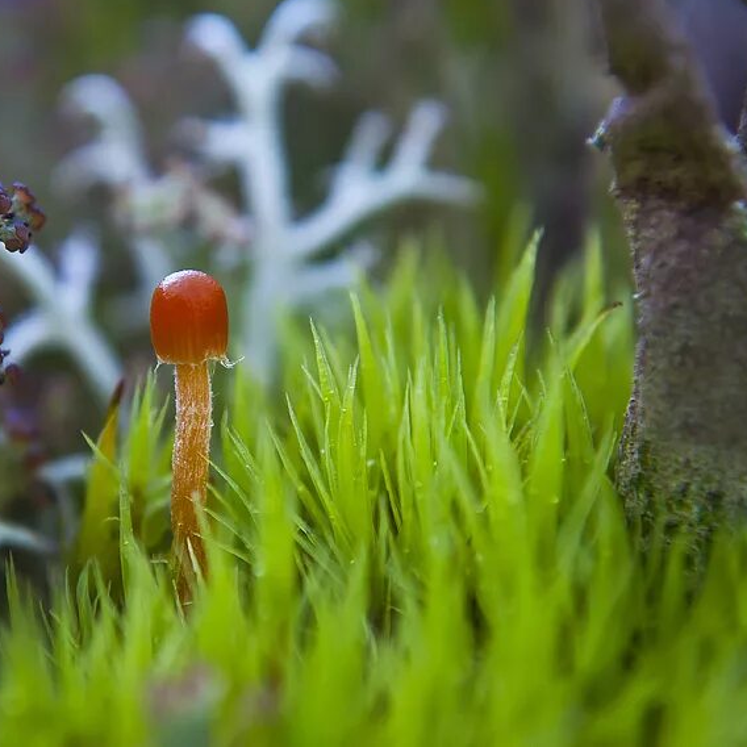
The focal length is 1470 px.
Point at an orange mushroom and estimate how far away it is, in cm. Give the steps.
Position in the image: (188, 354)
Edges: (186, 604), (191, 270)
Apparent size = sqrt((191 - 186)**2 + (604 - 270)**2) = 334 px
True size ~ 1.8 cm
Distance from the camera = focal length * true size / apparent size = 1470 * 1.8 / 334 = 7.9 cm
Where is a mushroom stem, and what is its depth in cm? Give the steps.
Position in the image: (191, 472)
Edges: (186, 604), (193, 364)
Apparent size = sqrt((193 - 186)**2 + (604 - 364)**2) = 240 px
True size ~ 1.3 cm
Distance from the camera = focal length * true size / apparent size = 1470 * 1.3 / 240 = 8.0 cm
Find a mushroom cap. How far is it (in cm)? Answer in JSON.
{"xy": [190, 318], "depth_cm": 7.7}
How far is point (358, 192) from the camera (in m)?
0.125
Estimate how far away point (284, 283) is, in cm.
12.1
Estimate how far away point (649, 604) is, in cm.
7.4
